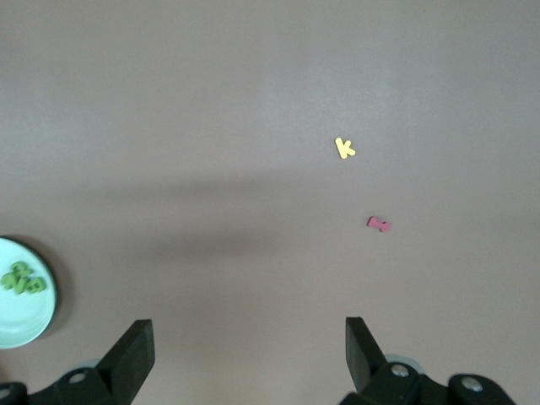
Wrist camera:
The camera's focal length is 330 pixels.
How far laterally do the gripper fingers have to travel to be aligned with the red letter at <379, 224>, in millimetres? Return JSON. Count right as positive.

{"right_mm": 188}

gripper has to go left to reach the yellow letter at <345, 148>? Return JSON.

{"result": false}

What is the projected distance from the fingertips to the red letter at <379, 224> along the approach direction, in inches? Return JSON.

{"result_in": 14.3}

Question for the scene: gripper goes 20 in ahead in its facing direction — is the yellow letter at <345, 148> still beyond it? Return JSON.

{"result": false}

